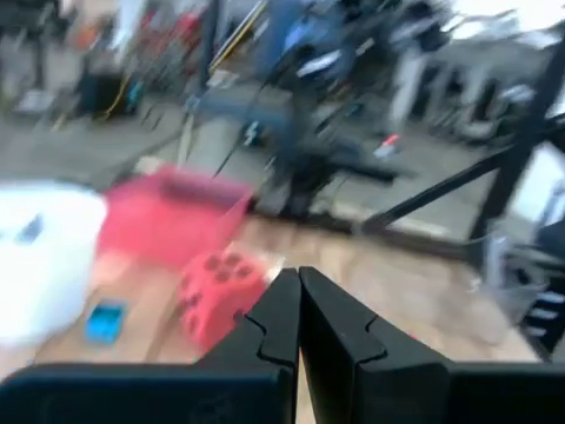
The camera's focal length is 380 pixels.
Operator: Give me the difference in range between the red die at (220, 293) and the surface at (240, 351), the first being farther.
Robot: 32.8 centimeters
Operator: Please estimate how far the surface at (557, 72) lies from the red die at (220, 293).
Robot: 65.0 centimeters
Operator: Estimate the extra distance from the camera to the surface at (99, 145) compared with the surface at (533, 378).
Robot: 373.5 centimeters
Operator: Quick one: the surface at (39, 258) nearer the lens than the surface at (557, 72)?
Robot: yep
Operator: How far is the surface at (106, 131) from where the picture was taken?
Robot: 424.4 centimeters
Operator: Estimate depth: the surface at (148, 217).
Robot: 66.2 centimeters
